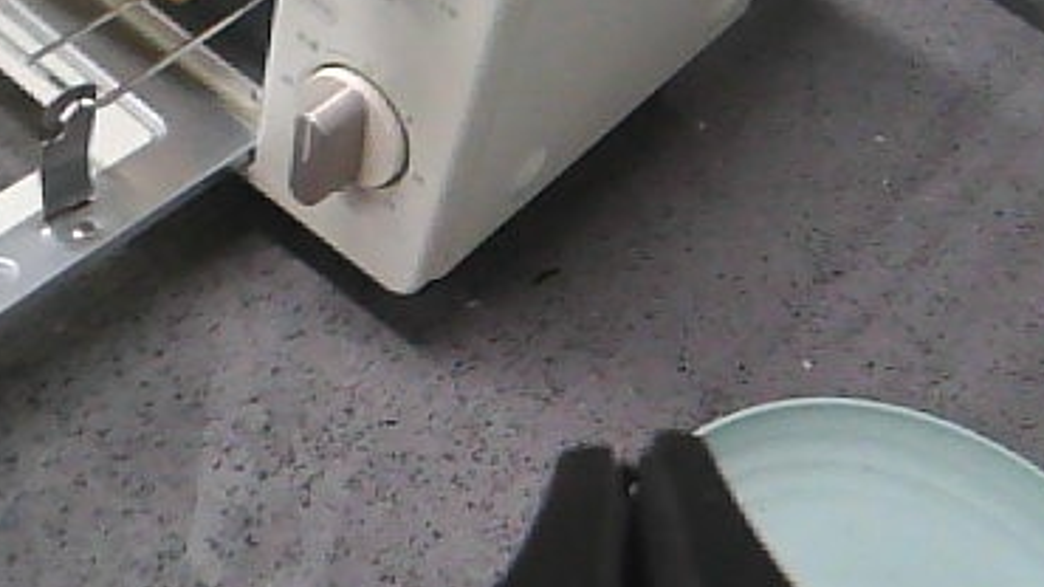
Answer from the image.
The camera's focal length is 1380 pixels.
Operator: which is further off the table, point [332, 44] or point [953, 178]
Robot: Point [332, 44]
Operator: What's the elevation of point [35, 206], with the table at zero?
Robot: 3.9 centimeters
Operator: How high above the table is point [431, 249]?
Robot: 5.1 centimeters
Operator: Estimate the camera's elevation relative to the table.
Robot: 34.8 centimeters
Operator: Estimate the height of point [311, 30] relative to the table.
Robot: 10.0 centimeters
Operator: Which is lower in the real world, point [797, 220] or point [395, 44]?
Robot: Point [797, 220]
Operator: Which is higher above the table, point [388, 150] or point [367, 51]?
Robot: Point [367, 51]
